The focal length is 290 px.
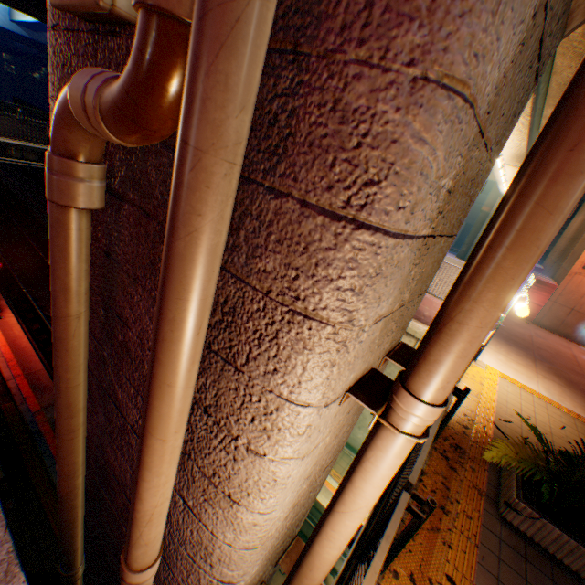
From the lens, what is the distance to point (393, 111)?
32.8 inches

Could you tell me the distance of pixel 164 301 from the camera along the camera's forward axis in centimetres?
98

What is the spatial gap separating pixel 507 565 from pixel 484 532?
13.5 inches

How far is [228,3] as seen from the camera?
26.0 inches

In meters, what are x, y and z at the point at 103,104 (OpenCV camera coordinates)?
(-0.68, -0.68, 1.05)

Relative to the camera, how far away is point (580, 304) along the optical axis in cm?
1320

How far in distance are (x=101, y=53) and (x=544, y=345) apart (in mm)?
15396

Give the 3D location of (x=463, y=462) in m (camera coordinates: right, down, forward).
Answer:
(2.83, 2.80, 4.83)

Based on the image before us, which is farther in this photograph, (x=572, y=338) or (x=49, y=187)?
(x=572, y=338)

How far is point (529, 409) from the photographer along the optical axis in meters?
6.95

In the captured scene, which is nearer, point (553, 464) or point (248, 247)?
point (248, 247)

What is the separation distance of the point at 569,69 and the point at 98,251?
9111mm

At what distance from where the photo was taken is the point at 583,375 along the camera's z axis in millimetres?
10070

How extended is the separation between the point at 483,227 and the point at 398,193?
30.5 m

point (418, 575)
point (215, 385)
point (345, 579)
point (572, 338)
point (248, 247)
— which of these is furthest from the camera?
point (572, 338)

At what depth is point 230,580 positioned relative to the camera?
6.17 feet

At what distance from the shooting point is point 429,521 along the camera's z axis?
147 inches

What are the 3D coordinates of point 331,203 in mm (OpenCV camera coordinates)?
(128, -294, 965)

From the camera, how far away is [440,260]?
1.81 meters

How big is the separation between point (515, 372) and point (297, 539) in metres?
8.54

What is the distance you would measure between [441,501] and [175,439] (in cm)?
440

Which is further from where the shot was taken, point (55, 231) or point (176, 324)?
point (55, 231)

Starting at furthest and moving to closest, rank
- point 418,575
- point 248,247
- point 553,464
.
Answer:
point 553,464 > point 418,575 > point 248,247
